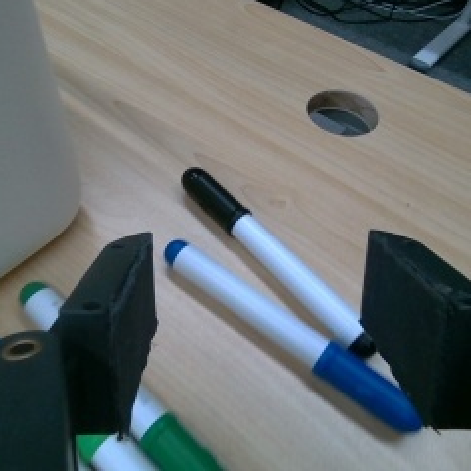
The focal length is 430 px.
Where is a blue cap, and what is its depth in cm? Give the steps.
Position in the image: (342, 370)
Edges: (361, 404), (381, 376)
Size in the image = √((381 - 361)² + (404 - 376)²) = 34 px
Actual size ≈ 1.4 cm
Distance from the camera = focal length × actual size / size in the image = 430 × 1.4 / 34 = 17.7 cm
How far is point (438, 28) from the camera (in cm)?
160.9
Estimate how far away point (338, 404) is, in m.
0.185
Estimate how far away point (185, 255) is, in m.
0.214
